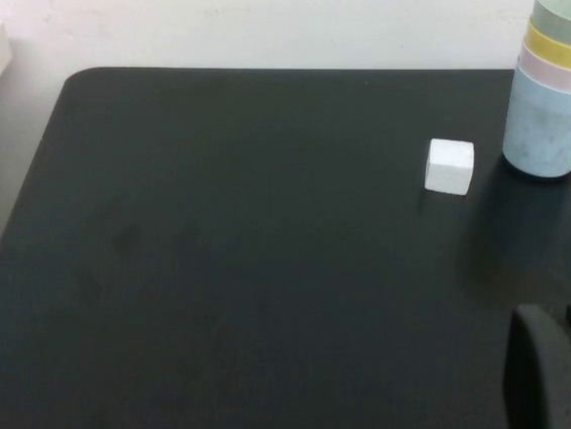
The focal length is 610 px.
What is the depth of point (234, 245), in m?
0.431
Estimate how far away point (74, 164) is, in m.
0.494
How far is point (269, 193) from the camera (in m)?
0.479
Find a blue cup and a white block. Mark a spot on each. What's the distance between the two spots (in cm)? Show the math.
Blue cup: at (552, 123), depth ≈ 47.2 cm
White block: at (449, 167), depth ≈ 48.1 cm
Difference across the image ≈ 8.3 cm
Depth difference = 48.1 − 47.2 = 0.9 cm
Straight-line distance = √(difference across the image² + depth difference²) = √(8.3² + 0.9²) = 8.3 cm
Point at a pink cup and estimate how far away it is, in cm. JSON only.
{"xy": [555, 76], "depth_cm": 44.6}
